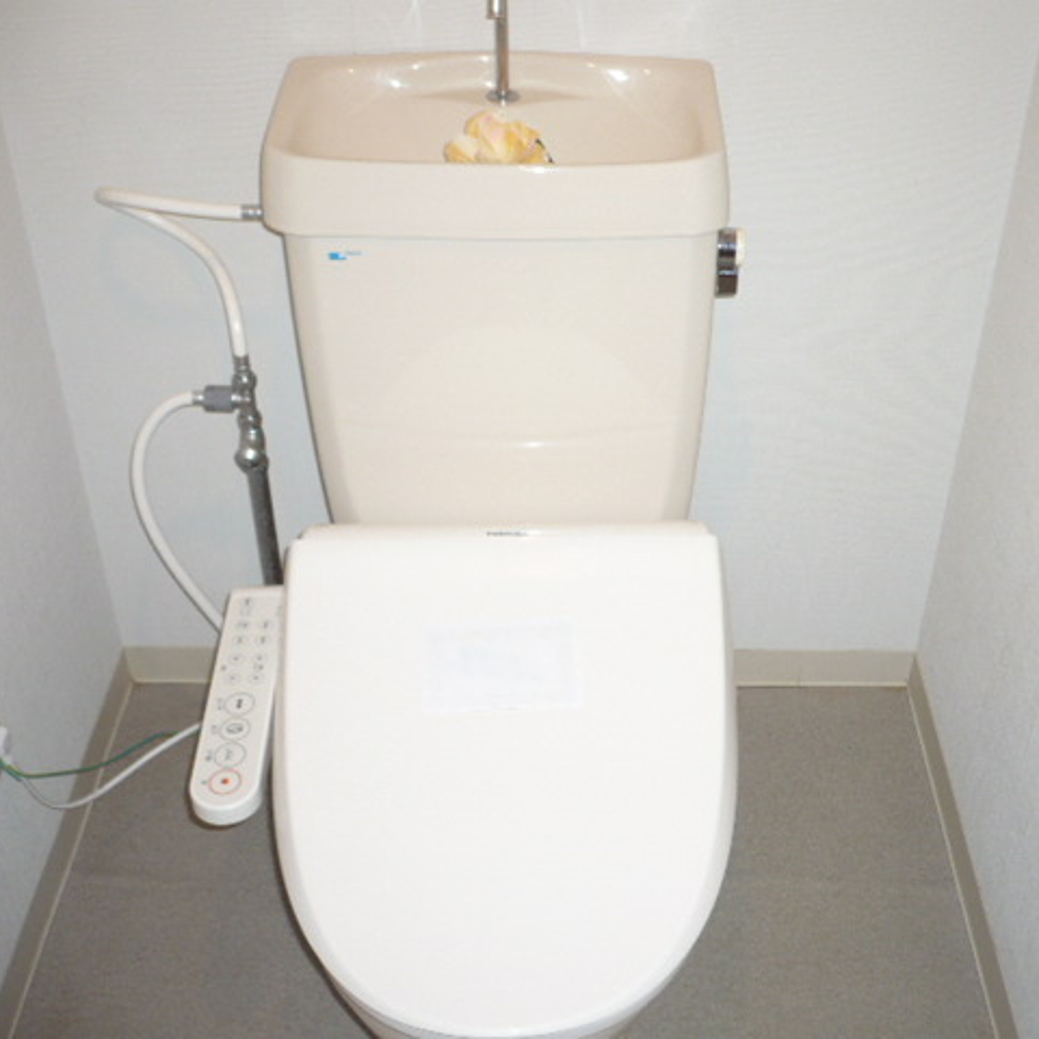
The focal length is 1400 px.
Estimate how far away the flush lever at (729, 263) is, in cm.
139.5
